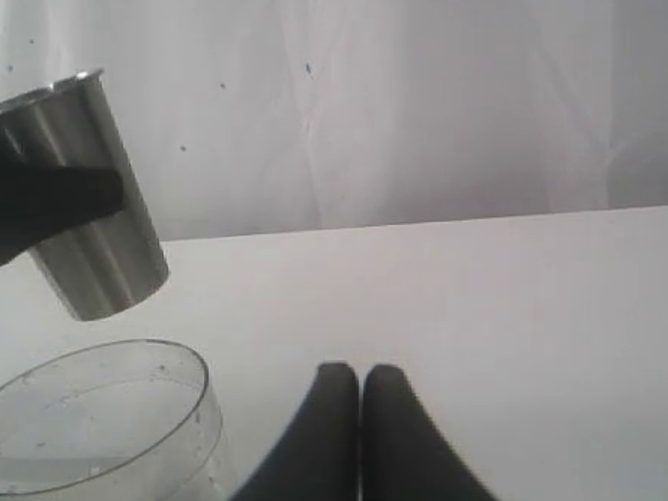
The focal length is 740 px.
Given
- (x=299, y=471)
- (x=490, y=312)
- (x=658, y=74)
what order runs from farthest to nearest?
1. (x=658, y=74)
2. (x=490, y=312)
3. (x=299, y=471)

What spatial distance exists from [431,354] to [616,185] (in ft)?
1.399

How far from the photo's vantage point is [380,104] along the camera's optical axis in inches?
33.22

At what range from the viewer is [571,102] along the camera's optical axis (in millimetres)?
808

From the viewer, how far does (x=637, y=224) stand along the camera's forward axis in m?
0.696

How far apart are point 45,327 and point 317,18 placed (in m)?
0.431

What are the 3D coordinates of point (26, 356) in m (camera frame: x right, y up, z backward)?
(-0.261, -0.090, -0.641)

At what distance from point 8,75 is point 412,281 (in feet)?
1.937

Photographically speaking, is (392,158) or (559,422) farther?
(392,158)

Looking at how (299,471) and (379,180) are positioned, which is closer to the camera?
(299,471)

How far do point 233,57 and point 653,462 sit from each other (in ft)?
2.108

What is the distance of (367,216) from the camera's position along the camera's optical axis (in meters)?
0.902

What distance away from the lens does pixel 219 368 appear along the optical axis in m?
0.562

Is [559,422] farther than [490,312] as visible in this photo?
No

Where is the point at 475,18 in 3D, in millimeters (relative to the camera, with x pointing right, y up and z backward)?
(152, 249, -791)

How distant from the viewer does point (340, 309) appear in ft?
2.043

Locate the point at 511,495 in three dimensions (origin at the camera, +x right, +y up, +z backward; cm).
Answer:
(9.1, -12.5, -38.0)

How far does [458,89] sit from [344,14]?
151 millimetres

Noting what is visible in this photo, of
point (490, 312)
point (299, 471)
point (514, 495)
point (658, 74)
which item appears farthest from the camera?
point (658, 74)

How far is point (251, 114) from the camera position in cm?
87.8

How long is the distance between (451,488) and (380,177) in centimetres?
80.6

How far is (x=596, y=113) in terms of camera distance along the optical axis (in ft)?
2.652

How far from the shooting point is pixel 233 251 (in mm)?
817
